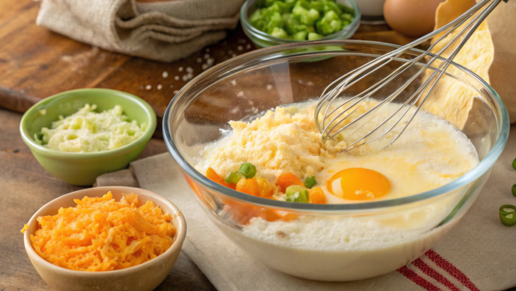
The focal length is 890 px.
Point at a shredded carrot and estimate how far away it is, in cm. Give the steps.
Pixel: (104, 233)
Edges: (30, 241), (174, 227)
Size in pixels = sqrt((174 - 30)^2 + (241 - 227)^2) = 145 px
True size ≈ 10.0 cm
Depth = focal length * true size / size in pixels = 890 * 10.0 / 145 = 61.4 cm
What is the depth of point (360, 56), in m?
0.742
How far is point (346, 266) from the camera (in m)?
0.599
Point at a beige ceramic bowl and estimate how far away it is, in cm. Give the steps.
Pixel: (113, 279)
Edges: (32, 265), (180, 247)
Size in pixels = sqrt((180 - 32)^2 + (265 - 247)^2) = 149 px
True size ≈ 10.2 cm
Depth = focal length * true size / size in pixels = 890 * 10.2 / 149 = 60.9 cm
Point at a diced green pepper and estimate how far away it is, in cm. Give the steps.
Pixel: (300, 15)
Edges: (251, 14), (352, 16)
Size in pixels = sqrt((352 - 251)^2 + (16 - 14)^2) = 101 px
True size ≈ 10.3 cm
Depth = focal length * true size / size in pixels = 890 * 10.3 / 101 = 90.8 cm
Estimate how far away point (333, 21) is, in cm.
89.0
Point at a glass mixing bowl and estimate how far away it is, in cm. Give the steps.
Pixel: (325, 224)
Edges: (163, 125), (476, 195)
Size in pixels = sqrt((476 - 163)^2 + (195 - 125)^2) = 321 px
True size ≈ 21.8 cm
Depth = focal length * true size / size in pixels = 890 * 21.8 / 321 = 60.4 cm
